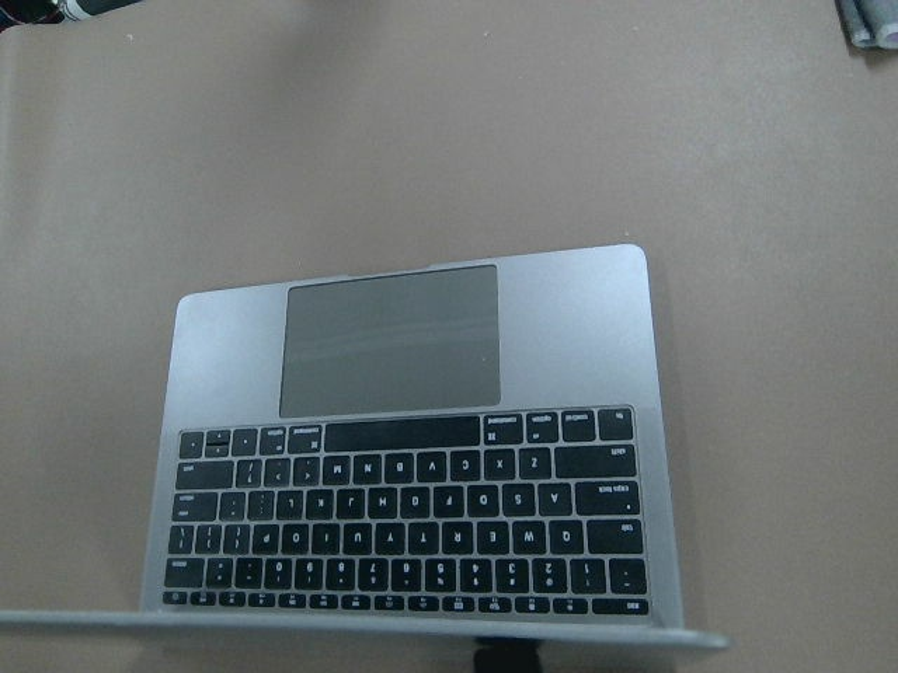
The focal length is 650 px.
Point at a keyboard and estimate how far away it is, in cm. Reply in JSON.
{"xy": [497, 515], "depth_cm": 34.1}
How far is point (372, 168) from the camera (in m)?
0.437
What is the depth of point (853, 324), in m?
0.330
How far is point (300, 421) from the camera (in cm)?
38.7
